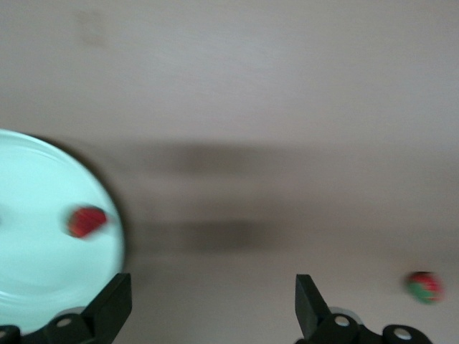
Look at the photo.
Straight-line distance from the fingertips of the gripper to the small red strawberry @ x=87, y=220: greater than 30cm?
no

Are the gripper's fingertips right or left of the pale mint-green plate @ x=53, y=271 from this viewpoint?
right

